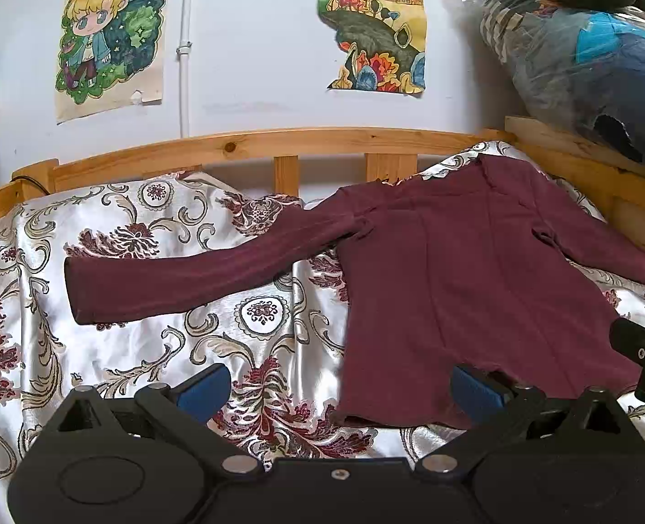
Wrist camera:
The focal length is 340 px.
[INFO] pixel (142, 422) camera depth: 3.1 inches
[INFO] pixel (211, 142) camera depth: 23.5 inches
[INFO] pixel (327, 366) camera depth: 12.7 inches
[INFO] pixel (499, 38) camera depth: 22.4 inches
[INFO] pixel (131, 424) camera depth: 3.1 inches
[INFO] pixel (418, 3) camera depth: 24.6 inches
